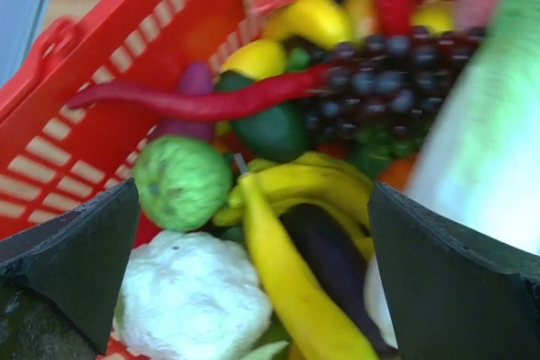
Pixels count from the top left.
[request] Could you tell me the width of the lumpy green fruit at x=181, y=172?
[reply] roughly 6.7cm
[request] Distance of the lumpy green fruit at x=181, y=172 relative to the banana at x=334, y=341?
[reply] approx 14.2cm
